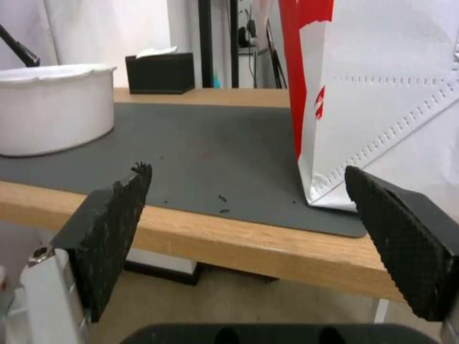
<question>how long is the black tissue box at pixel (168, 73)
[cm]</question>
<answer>22.7</answer>
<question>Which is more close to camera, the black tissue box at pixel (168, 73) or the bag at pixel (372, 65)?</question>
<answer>bag</answer>
